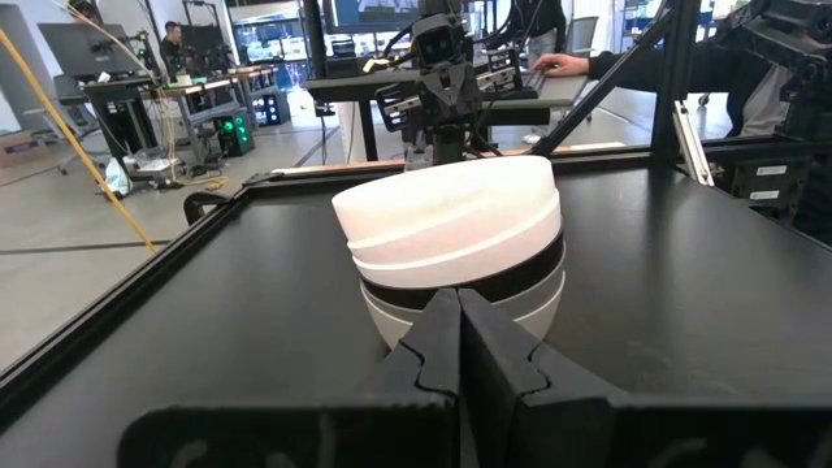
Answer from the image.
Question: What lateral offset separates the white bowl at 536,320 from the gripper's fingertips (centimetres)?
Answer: 6 centimetres to the right

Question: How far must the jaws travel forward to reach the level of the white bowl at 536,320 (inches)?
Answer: Around 5 inches

